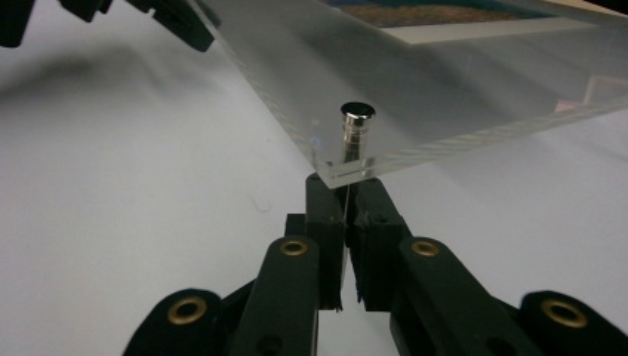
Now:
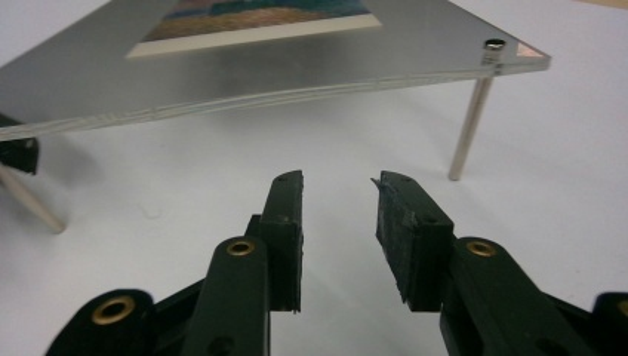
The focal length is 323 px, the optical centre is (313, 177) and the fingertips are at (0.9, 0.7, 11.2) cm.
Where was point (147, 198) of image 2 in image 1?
[259, 191]
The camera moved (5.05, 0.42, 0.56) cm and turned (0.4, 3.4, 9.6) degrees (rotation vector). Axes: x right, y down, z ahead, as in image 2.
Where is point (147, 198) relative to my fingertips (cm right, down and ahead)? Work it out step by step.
Match in image 1: (259, 191)
Lens distortion: small
With the camera's turn undone = (259, 191) rotated by (-0.4, -3.4, -9.6) degrees = (242, 204)
Disparity in x = 242 − 147 = 95 px
Pixels from centre = 242 − 313 = -71 px
Depth = (focal length × move right − pixels from centre × move ahead) ÷ disparity = (323 × 5.05 − (-71) × 0.56) ÷ 95 = (1631.15 − (-39.76)) ÷ 95 = 1670.91 ÷ 95 = 17.6 cm
Right of the camera = (x − centre x) × depth ÷ focal length = (147 − 313) × 17.6 ÷ 323 = -9.0 cm
Down from the camera = (y − centre y) × depth ÷ focal length = (198 − 177) × 17.6 ÷ 323 = 1.1 cm
From the fingertips = (right, down, depth) − fingertips = (-9.0, 1.1, 17.6) − (0.9, 0.7, 11.2) = (-9.9, 0.4, 6.4) cm
Between the fingers? no
